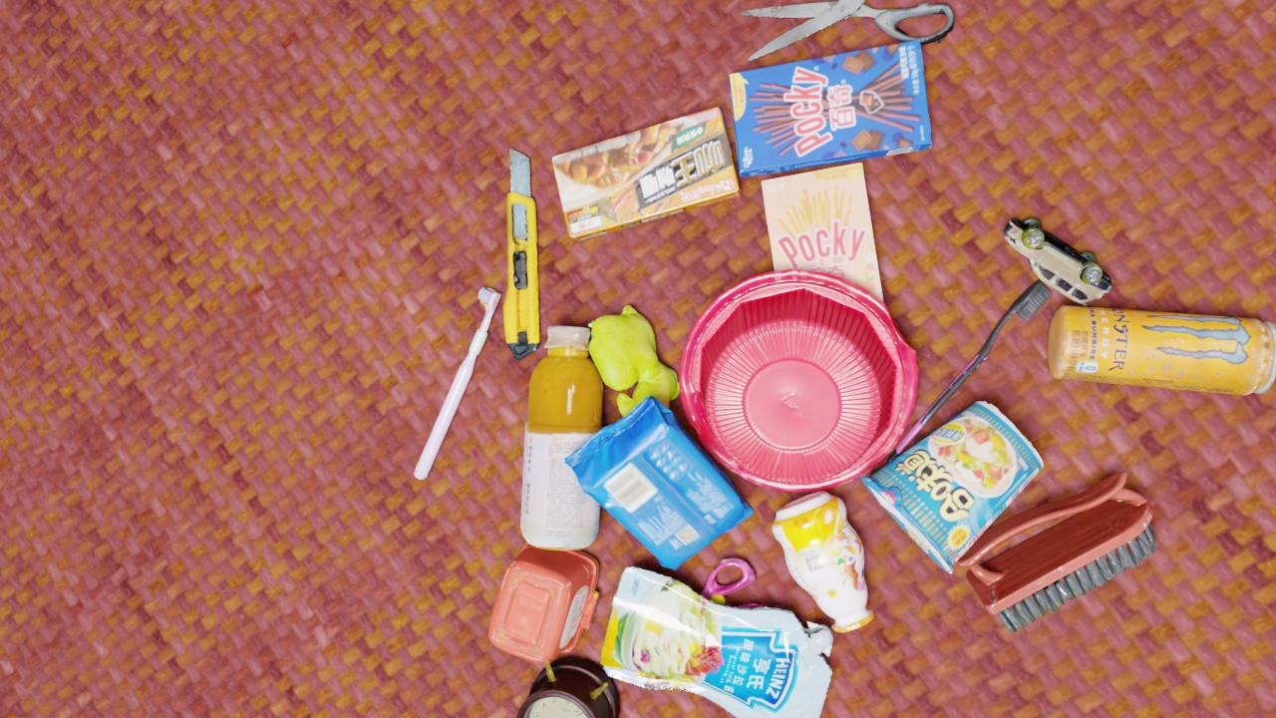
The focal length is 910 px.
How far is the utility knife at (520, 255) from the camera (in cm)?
82.3
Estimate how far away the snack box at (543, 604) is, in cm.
78.8
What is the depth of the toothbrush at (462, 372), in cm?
83.7
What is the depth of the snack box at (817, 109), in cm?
75.8
